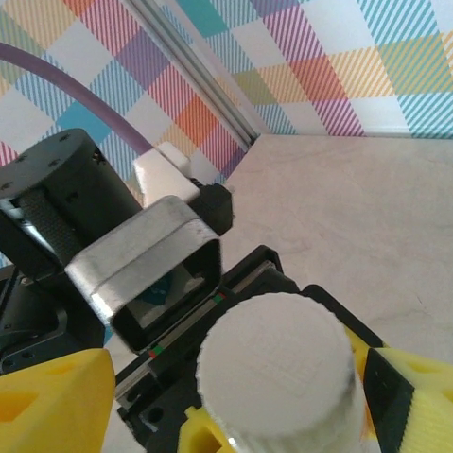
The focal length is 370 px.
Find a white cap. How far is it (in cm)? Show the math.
Pixel: (281, 391)
Opposite edges: (197, 373), (355, 373)
Apparent span = 355 − 197 = 158 px
Actual span ≈ 3.5 cm
Distance = focal length × actual span ÷ apparent span = 370 × 3.5 ÷ 158 = 8.2 cm
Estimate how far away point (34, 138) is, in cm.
67.7
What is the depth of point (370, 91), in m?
0.583
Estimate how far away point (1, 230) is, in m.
0.174
